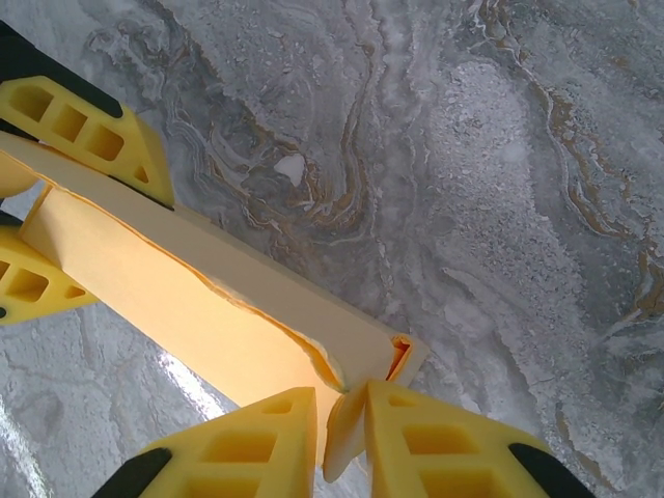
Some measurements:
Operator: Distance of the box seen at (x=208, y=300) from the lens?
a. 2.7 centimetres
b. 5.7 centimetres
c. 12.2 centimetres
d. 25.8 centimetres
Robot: c. 12.2 centimetres
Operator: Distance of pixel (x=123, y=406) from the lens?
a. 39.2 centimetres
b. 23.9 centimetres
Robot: b. 23.9 centimetres
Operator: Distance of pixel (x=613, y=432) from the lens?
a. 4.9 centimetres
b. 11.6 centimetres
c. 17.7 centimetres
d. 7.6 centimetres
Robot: c. 17.7 centimetres
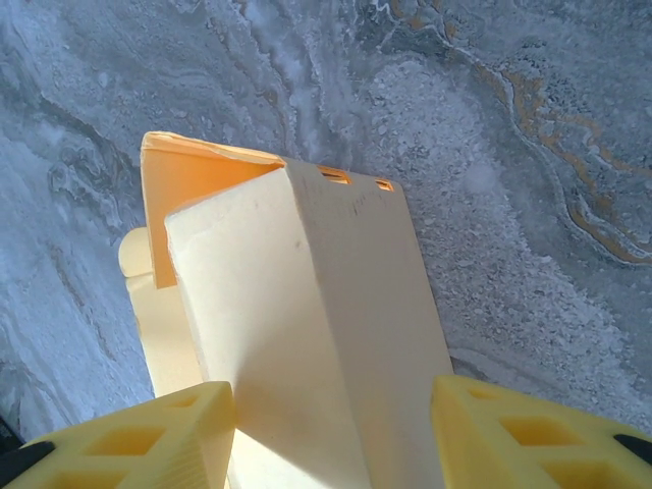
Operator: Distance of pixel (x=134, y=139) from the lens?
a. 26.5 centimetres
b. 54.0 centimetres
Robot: a. 26.5 centimetres
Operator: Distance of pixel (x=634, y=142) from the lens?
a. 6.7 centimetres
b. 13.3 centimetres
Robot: b. 13.3 centimetres
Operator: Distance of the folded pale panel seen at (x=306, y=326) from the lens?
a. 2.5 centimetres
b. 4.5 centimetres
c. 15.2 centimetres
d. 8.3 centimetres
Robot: d. 8.3 centimetres
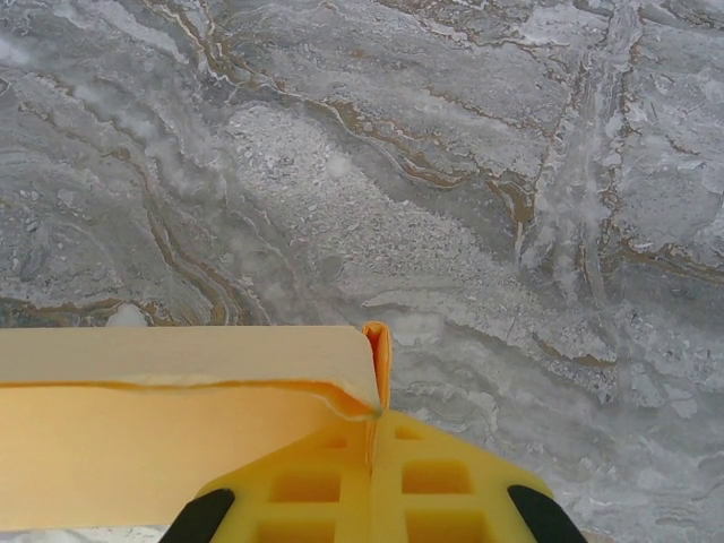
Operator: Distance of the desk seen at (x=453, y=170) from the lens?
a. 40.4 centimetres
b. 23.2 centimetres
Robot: b. 23.2 centimetres
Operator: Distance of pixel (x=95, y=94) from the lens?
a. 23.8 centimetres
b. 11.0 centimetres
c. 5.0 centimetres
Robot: a. 23.8 centimetres
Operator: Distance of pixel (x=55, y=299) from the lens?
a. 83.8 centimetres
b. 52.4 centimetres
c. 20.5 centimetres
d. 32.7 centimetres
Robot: c. 20.5 centimetres
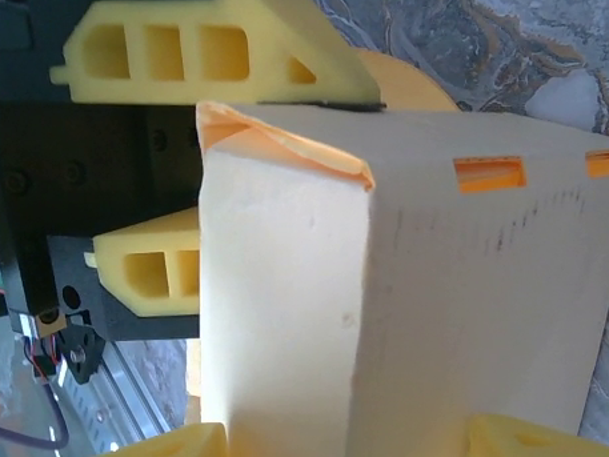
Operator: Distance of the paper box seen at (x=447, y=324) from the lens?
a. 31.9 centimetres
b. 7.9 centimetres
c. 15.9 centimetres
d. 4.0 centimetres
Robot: b. 7.9 centimetres
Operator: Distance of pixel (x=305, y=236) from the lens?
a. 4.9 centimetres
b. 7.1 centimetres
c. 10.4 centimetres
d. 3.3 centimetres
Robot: b. 7.1 centimetres
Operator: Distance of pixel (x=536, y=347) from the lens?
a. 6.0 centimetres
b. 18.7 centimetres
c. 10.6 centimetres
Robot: c. 10.6 centimetres
